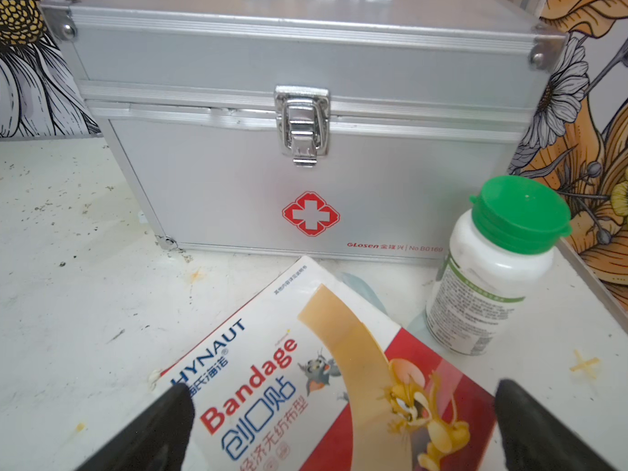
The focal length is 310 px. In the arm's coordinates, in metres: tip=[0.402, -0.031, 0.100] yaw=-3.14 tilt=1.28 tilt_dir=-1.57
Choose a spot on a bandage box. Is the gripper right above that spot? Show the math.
Bandage box: pixel (291, 384)
Spot straight below the gripper: (341, 442)
Offset right in the picture ≈ -0.024 m
Offset up in the picture ≈ 0.021 m
Picture right, in the arm's axes = (cos(yaw), sin(yaw)) = (cos(-3.14), sin(-3.14)) = (-1.000, -0.002)
Picture up, in the arm's axes = (-sin(yaw), cos(yaw)) = (0.002, -1.000)
Move = offset right * picture right + offset up * picture up = -0.024 * (-1.000, -0.002) + 0.021 * (0.002, -1.000) = (0.024, -0.021) m
New position = tip + move = (0.402, -0.031) + (0.024, -0.021) = (0.426, -0.052) m
Distance to move = sqrt(0.024^2 + (-0.021)^2) = 0.032 m
Lined up (within 0.02 m)? 0.032 >= 0.02, so no
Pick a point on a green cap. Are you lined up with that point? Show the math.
Green cap: pixel (521, 214)
Spot straight below the gripper: (341, 442)
Offset right in the picture ≈ 0.081 m
Offset up in the picture ≈ 0.070 m
Picture right, in the arm's axes = (cos(yaw), sin(yaw)) = (cos(-3.14), sin(-3.14)) = (-1.000, -0.002)
Picture up, in the arm's axes = (-sin(yaw), cos(yaw)) = (0.002, -1.000)
Move = offset right * picture right + offset up * picture up = 0.081 * (-1.000, -0.002) + 0.070 * (0.002, -1.000) = (-0.081, -0.070) m
New position = tip + move = (0.402, -0.031) + (-0.081, -0.070) = (0.321, -0.101) m
Distance to move = sqrt((-0.081)^2 + (-0.070)^2) = 0.107 m
Lined up (within 0.02 m)? 0.107 >= 0.02, so no
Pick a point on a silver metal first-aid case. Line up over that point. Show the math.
Silver metal first-aid case: pixel (291, 77)
Spot straight below the gripper: (341, 442)
Offset right in the picture ≈ -0.029 m
Offset up in the picture ≈ 0.128 m
Picture right, in the arm's axes = (cos(yaw), sin(yaw)) = (cos(-3.14), sin(-3.14)) = (-1.000, -0.002)
Picture up, in the arm's axes = (-sin(yaw), cos(yaw)) = (0.002, -1.000)
Move = offset right * picture right + offset up * picture up = -0.029 * (-1.000, -0.002) + 0.128 * (0.002, -1.000) = (0.029, -0.128) m
New position = tip + move = (0.402, -0.031) + (0.029, -0.128) = (0.431, -0.159) m
Distance to move = sqrt(0.029^2 + (-0.128)^2) = 0.131 m
Lined up to begin with (within 0.02 m)? 0.131 >= 0.02, so no
